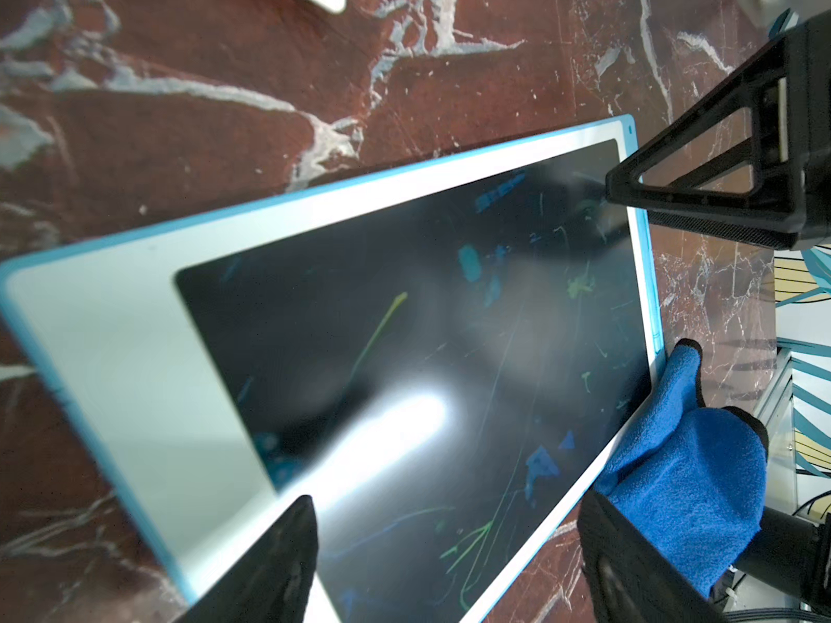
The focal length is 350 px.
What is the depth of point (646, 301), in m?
0.252
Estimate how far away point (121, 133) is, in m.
0.088
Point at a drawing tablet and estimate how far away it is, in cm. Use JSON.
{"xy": [389, 342], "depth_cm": 13.3}
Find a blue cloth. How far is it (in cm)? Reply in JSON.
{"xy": [683, 472], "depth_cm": 22.7}
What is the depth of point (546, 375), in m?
0.188
